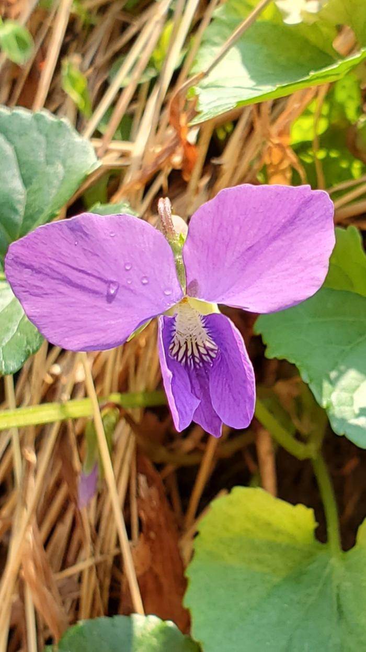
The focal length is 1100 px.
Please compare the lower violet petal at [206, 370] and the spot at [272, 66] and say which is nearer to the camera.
The lower violet petal at [206, 370]
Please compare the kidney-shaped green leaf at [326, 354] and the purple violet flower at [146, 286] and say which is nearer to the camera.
The purple violet flower
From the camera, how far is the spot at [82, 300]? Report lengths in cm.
About 8.5 cm
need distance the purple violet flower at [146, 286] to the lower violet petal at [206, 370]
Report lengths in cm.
About 1.1 cm
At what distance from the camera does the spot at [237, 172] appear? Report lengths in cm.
About 12.8 cm
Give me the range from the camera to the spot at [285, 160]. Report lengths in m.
About 0.122 m
